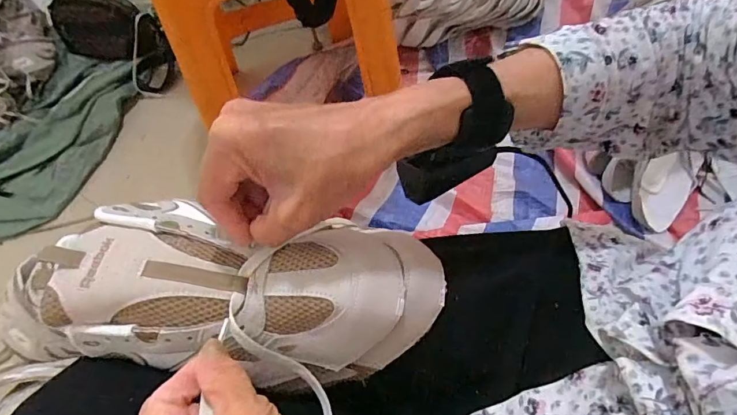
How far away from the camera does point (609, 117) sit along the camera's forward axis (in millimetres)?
291

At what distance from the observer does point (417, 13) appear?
90.0 cm

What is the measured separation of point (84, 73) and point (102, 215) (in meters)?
0.855

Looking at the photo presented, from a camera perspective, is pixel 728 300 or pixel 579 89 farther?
pixel 579 89

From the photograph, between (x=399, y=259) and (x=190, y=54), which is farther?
(x=190, y=54)

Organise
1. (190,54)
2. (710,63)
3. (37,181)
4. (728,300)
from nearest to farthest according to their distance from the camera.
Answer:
(728,300) < (710,63) < (190,54) < (37,181)

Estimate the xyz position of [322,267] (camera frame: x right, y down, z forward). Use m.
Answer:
(-0.029, 0.037, 0.273)

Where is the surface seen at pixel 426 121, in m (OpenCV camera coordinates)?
(0.031, -0.046, 0.241)

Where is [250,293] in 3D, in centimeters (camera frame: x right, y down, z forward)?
(-7.4, 5.4, 27.8)

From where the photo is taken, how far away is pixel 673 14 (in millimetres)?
276

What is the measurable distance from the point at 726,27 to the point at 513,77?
0.417 ft

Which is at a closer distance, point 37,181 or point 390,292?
point 390,292

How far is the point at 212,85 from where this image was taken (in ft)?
2.052

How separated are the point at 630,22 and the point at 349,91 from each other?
684 mm

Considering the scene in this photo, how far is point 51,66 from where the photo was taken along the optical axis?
973 millimetres

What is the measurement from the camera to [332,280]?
26.7 centimetres

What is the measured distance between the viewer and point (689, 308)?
0.646 feet

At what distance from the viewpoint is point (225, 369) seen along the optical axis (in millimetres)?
226

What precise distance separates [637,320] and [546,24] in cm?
93.9

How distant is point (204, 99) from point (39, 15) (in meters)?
0.668

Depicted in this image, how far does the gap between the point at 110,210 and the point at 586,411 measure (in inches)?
12.70

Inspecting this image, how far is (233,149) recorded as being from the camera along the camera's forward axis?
0.230 meters

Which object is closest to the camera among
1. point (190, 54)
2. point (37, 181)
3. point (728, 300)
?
point (728, 300)
